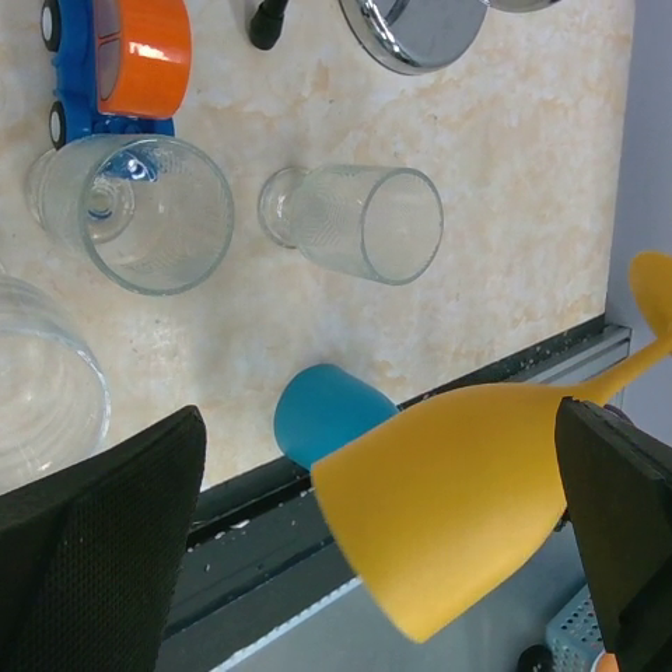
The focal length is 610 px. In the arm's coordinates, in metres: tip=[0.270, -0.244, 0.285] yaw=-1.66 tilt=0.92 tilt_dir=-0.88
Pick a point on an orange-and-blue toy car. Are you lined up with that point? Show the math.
Orange-and-blue toy car: pixel (119, 41)
Where the gripper would land if lowered vertically: (63, 273)
Offset right in the image ≈ 0.015 m
Offset up in the image ≈ 0.111 m
Image right, in the arm's axes = (cos(yaw), sin(yaw)) = (cos(-1.66), sin(-1.66)) = (-0.089, -0.996)
Image up, in the arm's axes = (-sin(yaw), cos(yaw)) = (0.996, -0.089)
Move = offset right × image right + offset up × image up = 0.015 × (-0.089, -0.996) + 0.111 × (0.996, -0.089) = (0.109, -0.025) m
Goal = tip + move = (0.270, -0.244) + (0.109, -0.025) = (0.379, -0.269) m
Length of the move = √(0.109² + (-0.025)²) = 0.112 m
Lined up (within 0.02 m)? 0.112 ≥ 0.02, so no
